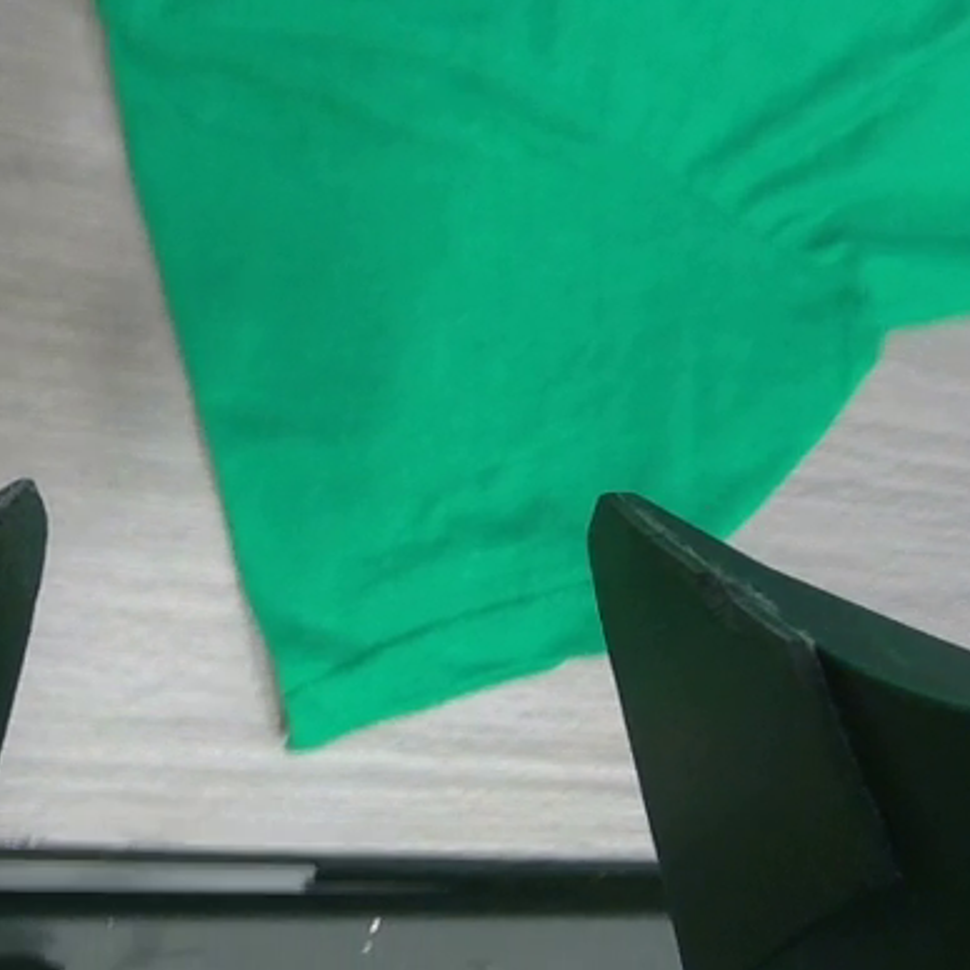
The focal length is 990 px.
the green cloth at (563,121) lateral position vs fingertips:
right: 5.6 cm
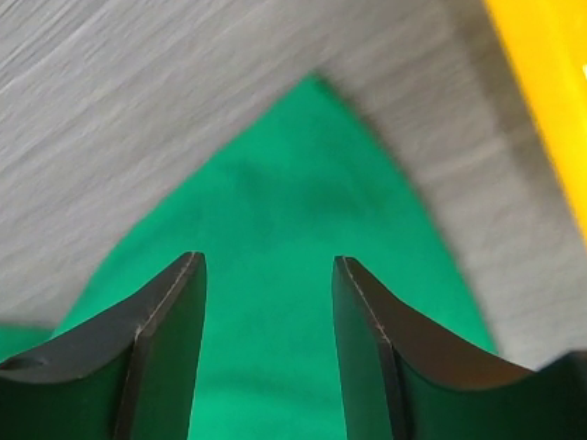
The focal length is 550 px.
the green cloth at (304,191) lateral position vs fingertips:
right: 1.4 cm
